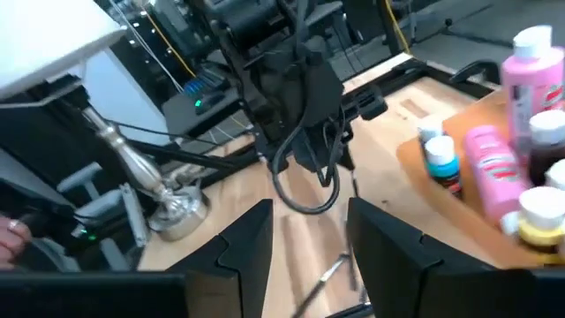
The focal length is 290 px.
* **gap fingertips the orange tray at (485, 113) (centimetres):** 40.1
